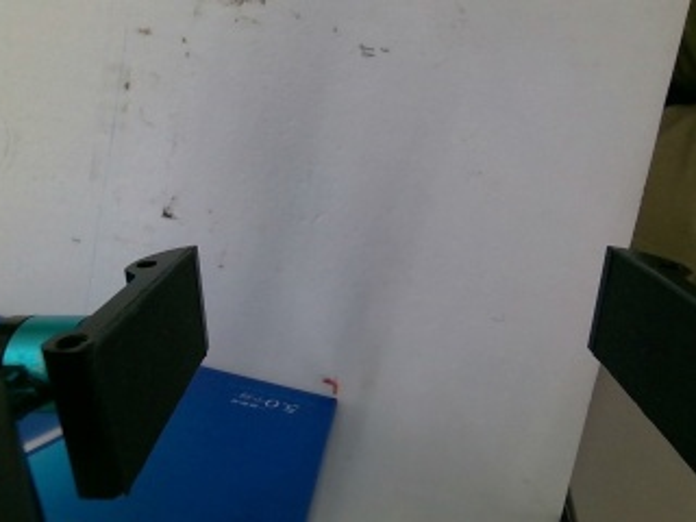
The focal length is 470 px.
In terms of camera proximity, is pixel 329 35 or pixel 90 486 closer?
pixel 90 486

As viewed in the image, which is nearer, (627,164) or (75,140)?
(627,164)

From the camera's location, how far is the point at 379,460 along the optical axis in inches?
10.83

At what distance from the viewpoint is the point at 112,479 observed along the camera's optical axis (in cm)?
7.3

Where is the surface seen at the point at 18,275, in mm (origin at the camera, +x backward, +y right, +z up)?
(-284, -197, -9)

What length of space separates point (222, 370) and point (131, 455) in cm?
20.9

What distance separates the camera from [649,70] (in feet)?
0.804

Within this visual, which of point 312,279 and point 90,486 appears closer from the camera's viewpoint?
point 90,486

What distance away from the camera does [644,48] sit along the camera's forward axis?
24.4cm

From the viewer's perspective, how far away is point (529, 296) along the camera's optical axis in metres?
0.261

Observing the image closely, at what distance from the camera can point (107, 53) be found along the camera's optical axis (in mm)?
269

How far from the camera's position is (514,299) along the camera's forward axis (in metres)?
0.261

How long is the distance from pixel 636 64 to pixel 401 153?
0.132 m

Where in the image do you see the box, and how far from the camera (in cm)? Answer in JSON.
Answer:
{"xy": [244, 433], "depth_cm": 22.1}

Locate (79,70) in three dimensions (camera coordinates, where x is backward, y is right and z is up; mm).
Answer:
(-271, -154, 109)

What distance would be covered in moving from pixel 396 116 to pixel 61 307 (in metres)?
0.226

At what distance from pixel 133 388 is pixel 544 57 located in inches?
10.12

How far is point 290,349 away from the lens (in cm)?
27.4
